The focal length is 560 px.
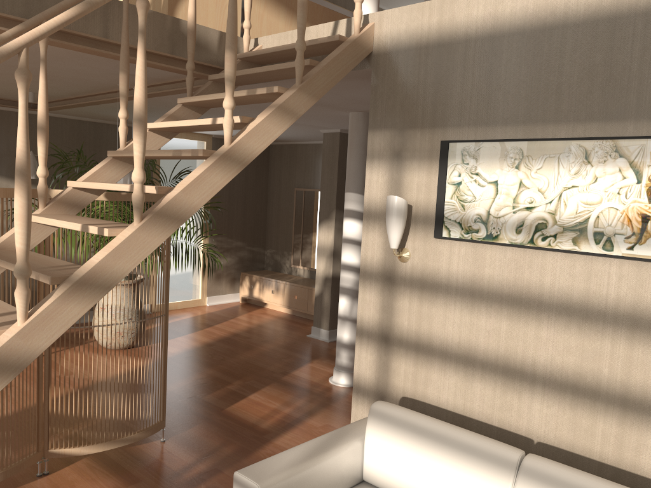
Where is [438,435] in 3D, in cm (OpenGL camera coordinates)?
(48, -81, -240)

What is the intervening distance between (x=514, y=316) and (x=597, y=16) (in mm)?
1327

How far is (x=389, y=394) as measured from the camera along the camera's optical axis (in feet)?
10.2

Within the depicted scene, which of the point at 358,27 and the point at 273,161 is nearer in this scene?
the point at 358,27

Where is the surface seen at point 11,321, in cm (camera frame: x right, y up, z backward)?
(-113, -28, -204)

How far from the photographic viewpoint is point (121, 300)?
5592 mm

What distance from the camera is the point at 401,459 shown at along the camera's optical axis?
246 cm

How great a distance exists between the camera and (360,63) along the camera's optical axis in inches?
125

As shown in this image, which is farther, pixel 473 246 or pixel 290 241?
pixel 290 241

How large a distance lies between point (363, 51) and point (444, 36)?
45cm

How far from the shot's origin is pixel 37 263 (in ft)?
7.59

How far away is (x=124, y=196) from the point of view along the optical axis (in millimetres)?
3278

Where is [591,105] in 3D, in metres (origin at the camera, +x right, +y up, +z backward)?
(1.11, 0.58, -2.35)

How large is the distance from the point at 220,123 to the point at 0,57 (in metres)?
1.05

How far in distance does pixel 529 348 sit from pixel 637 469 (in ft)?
2.04

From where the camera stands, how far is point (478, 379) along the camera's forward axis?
108 inches

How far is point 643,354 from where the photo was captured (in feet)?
7.38

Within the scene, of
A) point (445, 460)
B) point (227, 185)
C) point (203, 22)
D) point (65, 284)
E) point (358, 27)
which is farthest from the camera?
point (227, 185)

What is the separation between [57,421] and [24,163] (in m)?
2.74

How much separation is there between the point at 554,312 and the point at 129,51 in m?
2.67

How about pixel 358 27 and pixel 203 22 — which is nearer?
pixel 358 27

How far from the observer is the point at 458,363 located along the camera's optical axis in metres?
2.81

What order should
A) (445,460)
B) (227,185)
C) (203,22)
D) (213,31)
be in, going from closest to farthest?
(445,460), (213,31), (203,22), (227,185)
